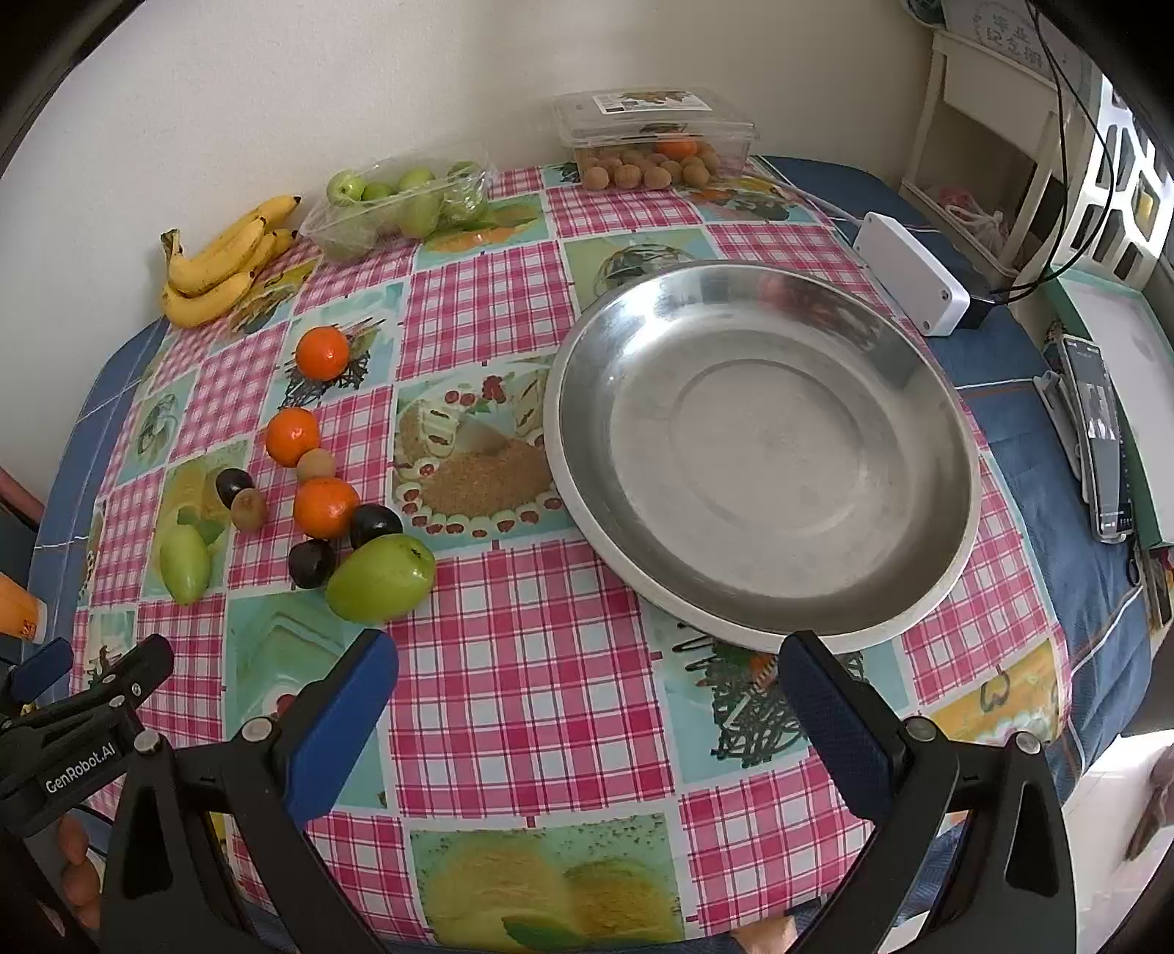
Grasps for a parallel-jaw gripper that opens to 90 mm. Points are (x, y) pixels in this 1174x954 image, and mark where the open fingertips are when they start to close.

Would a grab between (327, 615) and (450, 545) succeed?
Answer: Yes

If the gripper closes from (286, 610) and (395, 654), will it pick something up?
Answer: No

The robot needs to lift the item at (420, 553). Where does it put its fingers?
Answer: [[323, 619], [460, 550]]

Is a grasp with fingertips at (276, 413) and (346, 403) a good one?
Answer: No

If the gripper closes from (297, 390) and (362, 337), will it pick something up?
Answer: Yes

